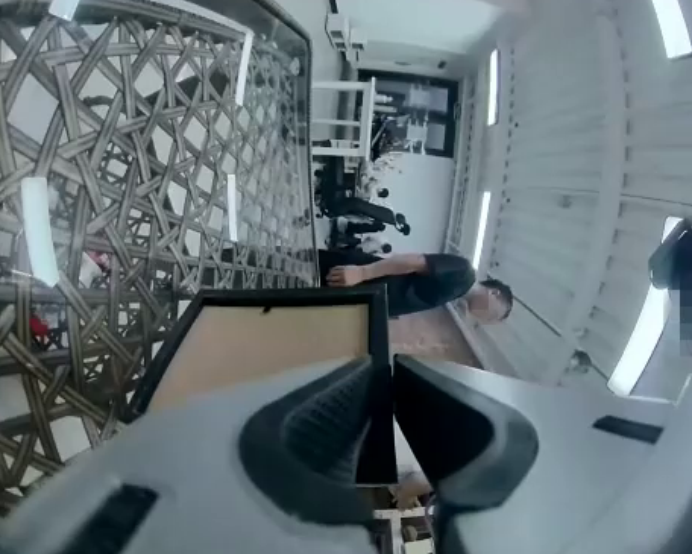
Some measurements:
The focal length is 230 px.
Q: Compute the depth of the point at (349,208) in camera coordinates. Reply in plain English.
A: The point at (349,208) sits about 197 centimeters away.
Q: The point at (320,161) vs the point at (465,346): is the first one nearer the camera?
A: yes
Q: what's the gap in depth from the point at (290,119) to the point at (459,58)
Reply in plain English.
A: The point at (459,58) sits 247 centimeters further back.
Q: So how far away from us is the point at (580,182) in this picture? Reply in plain English.
A: Approximately 146 centimeters.
